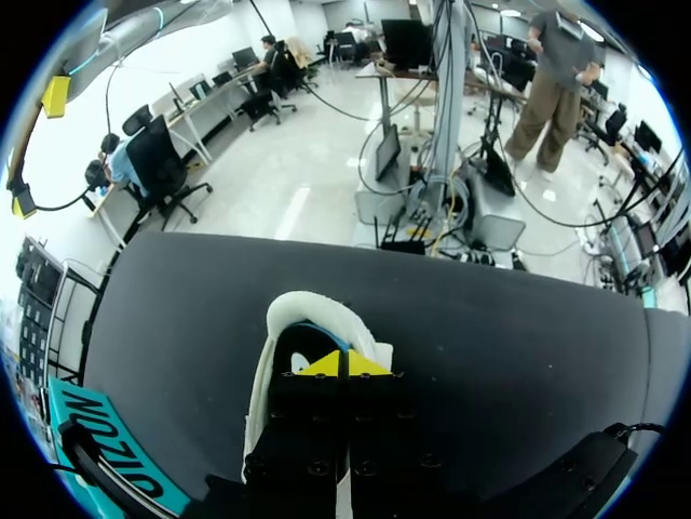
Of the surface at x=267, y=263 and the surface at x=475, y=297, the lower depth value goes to the surface at x=475, y=297.
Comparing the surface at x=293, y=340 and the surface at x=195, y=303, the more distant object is the surface at x=195, y=303.
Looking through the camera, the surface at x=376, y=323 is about 21.9 centimetres away.
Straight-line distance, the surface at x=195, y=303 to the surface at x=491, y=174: 116.9 centimetres.
